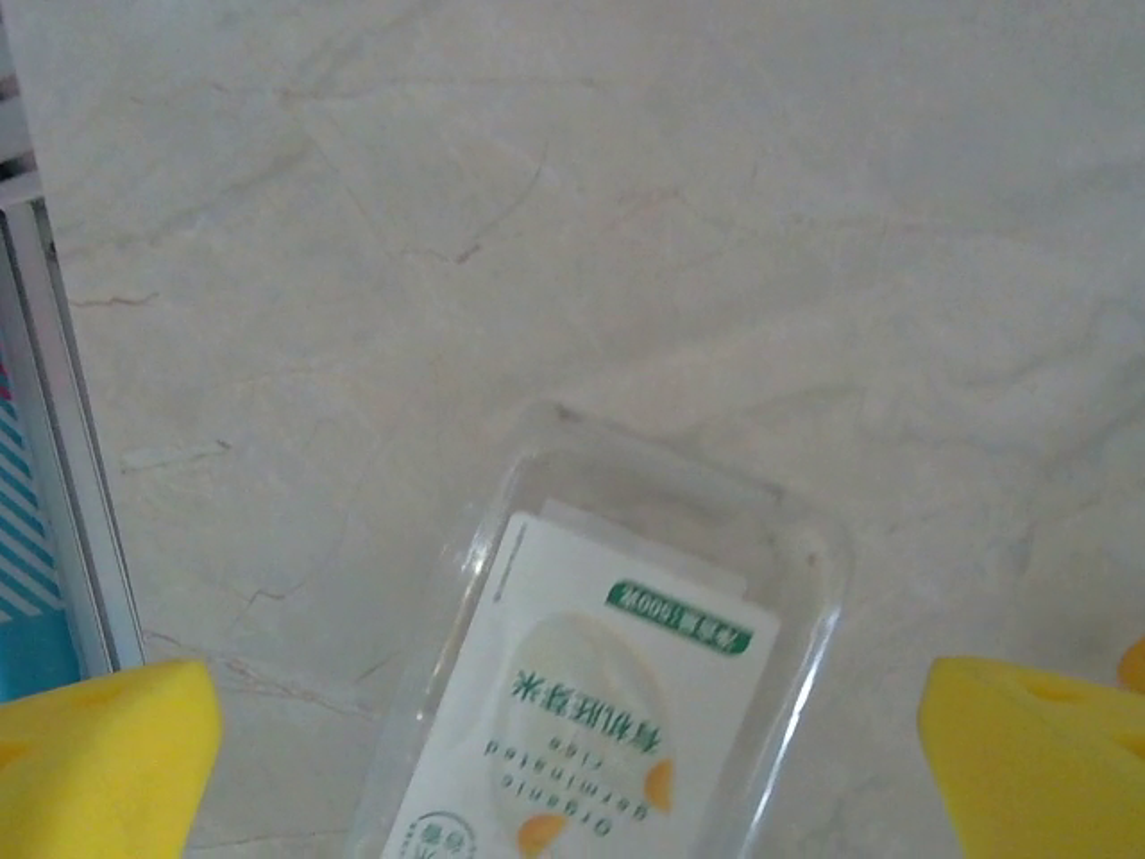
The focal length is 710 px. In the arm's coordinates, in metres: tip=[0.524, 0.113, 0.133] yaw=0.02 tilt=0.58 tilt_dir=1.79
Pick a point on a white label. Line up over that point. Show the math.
White label: pixel (602, 688)
Going straight down, the gripper lands at: (601, 626)
Error right in the image ~ 0.000 m
Error up in the image ~ -0.013 m
Image right, in the arm's axes = (cos(yaw), sin(yaw)) = (cos(0.02), sin(0.02)) = (1.000, 0.020)
Image up, in the arm's axes = (-sin(yaw), cos(yaw)) = (-0.020, 1.000)
Move = error right * image right + error up * image up = 0.000 * (1.000, 0.020) + (-0.013) * (-0.020, 1.000) = (0.000, -0.013) m
Target = tip + move = (0.524, 0.113) + (0.000, -0.013) = (0.524, 0.100) m
Distance to move = sqrt(0.000**2 + (-0.013)**2) = 0.013 m
Lined up before the move (within 0.02 m)? 0.013 < 0.02, so yes
